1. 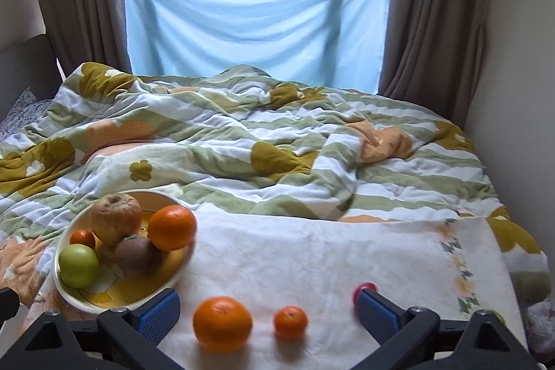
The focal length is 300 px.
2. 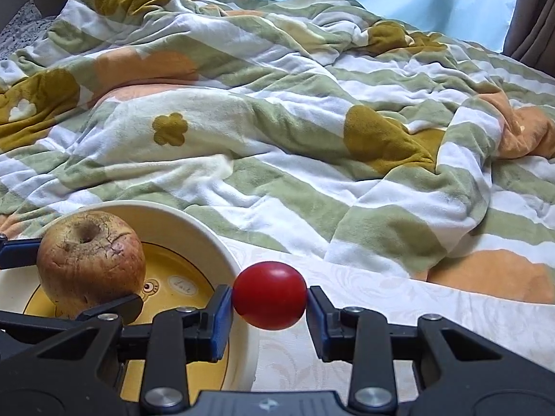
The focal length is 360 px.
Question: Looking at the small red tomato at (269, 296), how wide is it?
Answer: 2.8 cm

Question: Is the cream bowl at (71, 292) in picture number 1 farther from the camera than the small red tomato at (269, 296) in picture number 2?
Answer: yes

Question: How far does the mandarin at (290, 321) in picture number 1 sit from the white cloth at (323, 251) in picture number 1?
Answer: 12.0 cm

